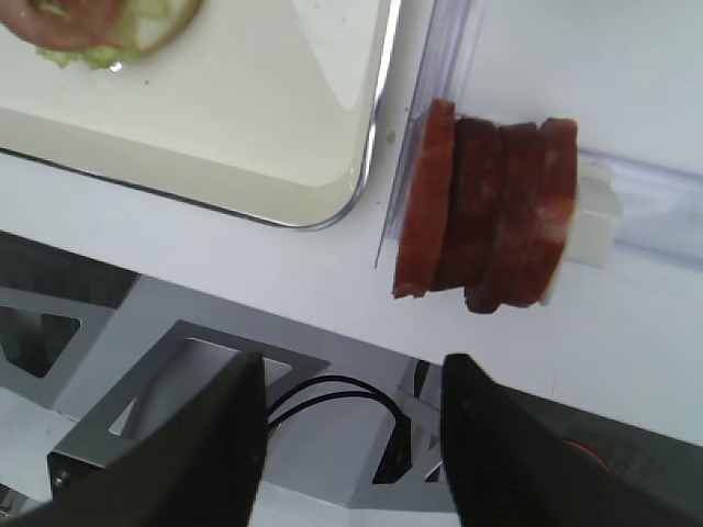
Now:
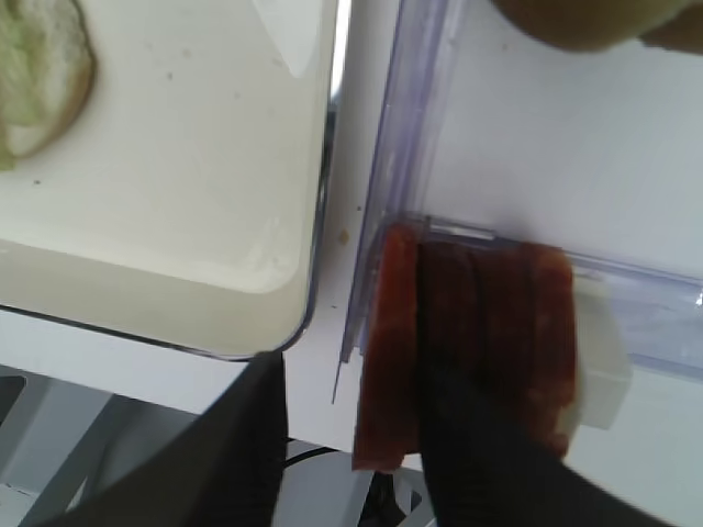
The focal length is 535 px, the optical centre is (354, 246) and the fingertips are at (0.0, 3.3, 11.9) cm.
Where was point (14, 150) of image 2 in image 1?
[139, 44]
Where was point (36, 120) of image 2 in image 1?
[163, 15]
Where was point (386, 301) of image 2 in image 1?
[430, 138]
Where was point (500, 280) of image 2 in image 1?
[520, 133]
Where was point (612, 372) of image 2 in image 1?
[605, 213]
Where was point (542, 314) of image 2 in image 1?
[551, 152]
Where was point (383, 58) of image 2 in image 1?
out of view
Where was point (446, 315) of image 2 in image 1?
[476, 156]
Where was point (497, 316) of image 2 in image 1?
[516, 156]
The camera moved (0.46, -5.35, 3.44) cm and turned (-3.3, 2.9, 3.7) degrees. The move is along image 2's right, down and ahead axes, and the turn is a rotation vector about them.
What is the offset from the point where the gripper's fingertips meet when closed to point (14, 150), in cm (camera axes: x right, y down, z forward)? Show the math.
Same point in image 1: (139, 44)
Lens distortion: small
Without the rotation = (139, 44) rotated by (3.3, -2.9, -3.7) degrees = (87, 19)
Disparity in y = 19 − 150 = -131 px
Pixels from centre = 19 − 246 = -227 px
Depth = (focal length × move down − pixels from centre × move ahead) / disparity = (535 × (-5.35) − (-227) × 3.44) / (-131) = (-2862.25 − (-780.88)) / (-131) = -2081.37 / (-131) = 15.9 cm
Right of the camera = (x − centre x) × depth / focal length = (14 − 354) × 15.9 / 535 = -10.1 cm
Down from the camera = (y − centre y) × depth / focal length = (150 − 246) × 15.9 / 535 = -2.9 cm
From the fingertips = (right, down, depth) − fingertips = (-10.1, -2.9, 15.9) − (0.0, 3.3, 11.9) = (-10.1, -6.2, 4.0) cm
Between the fingers? no
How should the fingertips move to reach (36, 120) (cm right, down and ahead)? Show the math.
Same point in image 1: (163, 15)
Lens distortion: small
Without the rotation = (163, 15) rotated by (3.3, -2.9, -3.7) degrees = (110, -13)
Disparity in y = -13 − 120 = -133 px
Pixels from centre = -13 − 246 = -259 px
Depth = (focal length × move down − pixels from centre × move ahead) / disparity = (535 × (-5.35) − (-259) × 3.44) / (-133) = (-2862.25 − (-890.96)) / (-133) = -1971.29 / (-133) = 14.8 cm
Right of the camera = (x − centre x) × depth / focal length = (36 − 354) × 14.8 / 535 = -8.8 cm
Down from the camera = (y − centre y) × depth / focal length = (120 − 246) × 14.8 / 535 = -3.5 cm
From the fingertips = (right, down, depth) − fingertips = (-8.8, -3.5, 14.8) − (0.0, 3.3, 11.9) = (-8.8, -6.8, 2.9) cm
Between the fingers? no
